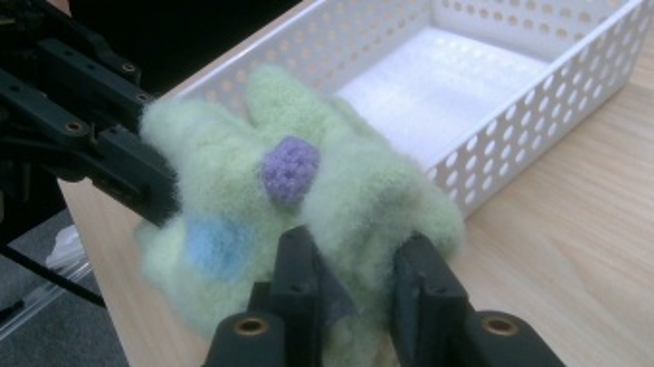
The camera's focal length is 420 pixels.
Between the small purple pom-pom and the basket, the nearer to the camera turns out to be the small purple pom-pom.
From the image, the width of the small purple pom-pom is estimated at 0.5 inches.
